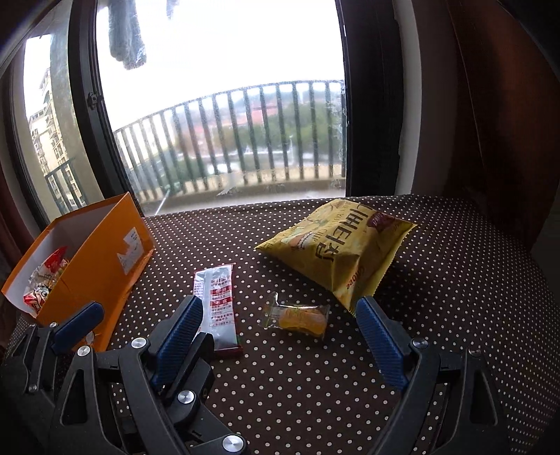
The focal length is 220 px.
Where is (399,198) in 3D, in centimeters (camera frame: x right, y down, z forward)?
(23.7, -8.1, 36.5)

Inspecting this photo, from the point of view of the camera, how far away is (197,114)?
0.49 m

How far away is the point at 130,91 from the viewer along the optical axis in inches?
16.00

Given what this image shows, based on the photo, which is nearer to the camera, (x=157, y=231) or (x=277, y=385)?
(x=277, y=385)

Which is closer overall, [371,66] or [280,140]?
[371,66]

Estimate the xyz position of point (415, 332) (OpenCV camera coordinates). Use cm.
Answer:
(14.5, 9.7, 17.9)

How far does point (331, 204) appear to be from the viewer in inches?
11.27

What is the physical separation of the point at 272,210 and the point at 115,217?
0.26 meters

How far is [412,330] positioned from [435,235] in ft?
0.60

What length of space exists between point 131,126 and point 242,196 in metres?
0.44

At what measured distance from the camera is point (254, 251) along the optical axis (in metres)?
0.31

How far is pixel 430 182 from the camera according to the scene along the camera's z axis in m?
0.39

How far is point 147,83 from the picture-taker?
40.1cm

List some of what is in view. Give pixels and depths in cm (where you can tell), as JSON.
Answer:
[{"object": "silver-and-red bar packet", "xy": [218, 305], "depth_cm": 23.0}, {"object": "small yellow wrapped snack", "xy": [298, 316], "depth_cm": 19.9}, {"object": "big yellow chip bag", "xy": [335, 251], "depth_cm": 20.6}, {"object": "open orange box", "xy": [88, 266]}]

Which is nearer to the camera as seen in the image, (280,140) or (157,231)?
(157,231)

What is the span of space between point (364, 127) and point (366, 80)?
0.396 ft

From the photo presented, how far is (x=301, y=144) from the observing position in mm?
540

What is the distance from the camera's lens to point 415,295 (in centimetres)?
21.2
